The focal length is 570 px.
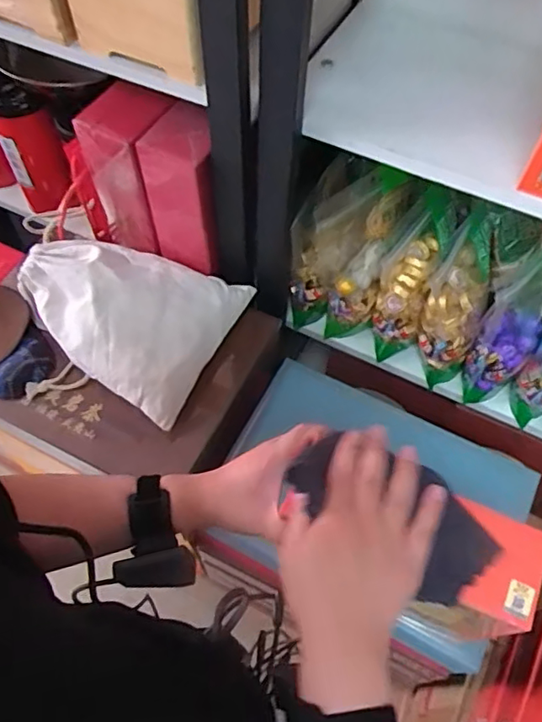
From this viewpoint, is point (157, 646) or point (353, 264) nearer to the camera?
point (157, 646)

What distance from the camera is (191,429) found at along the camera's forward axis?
2.275ft

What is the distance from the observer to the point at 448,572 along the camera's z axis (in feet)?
1.46

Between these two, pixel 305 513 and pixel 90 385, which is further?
pixel 90 385

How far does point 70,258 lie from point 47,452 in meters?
0.24

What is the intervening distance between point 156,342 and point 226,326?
0.308ft

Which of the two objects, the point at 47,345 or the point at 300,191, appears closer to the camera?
the point at 300,191

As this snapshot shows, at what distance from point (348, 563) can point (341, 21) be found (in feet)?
1.93

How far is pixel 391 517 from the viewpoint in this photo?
0.44 meters

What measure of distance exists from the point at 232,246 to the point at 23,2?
0.34 metres

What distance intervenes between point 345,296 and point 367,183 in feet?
0.52

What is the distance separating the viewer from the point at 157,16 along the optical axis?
1.780 feet

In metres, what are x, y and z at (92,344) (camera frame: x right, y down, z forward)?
(-0.209, -0.019, 0.666)

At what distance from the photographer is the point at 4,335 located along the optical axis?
73.8cm

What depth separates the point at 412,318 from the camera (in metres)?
0.75

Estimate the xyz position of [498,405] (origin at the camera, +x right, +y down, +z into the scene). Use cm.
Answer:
(31.2, 6.1, 78.3)

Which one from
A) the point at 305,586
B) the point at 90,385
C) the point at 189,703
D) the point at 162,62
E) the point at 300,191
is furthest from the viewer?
the point at 90,385

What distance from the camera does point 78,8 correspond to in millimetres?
560

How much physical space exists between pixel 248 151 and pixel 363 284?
0.772 feet

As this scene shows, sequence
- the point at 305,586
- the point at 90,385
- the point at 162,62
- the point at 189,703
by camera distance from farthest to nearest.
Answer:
the point at 90,385, the point at 162,62, the point at 189,703, the point at 305,586

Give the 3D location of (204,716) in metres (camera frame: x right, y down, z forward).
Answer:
(-0.054, 0.285, 0.457)

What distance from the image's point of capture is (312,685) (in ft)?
1.26

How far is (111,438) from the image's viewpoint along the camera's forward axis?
689 mm
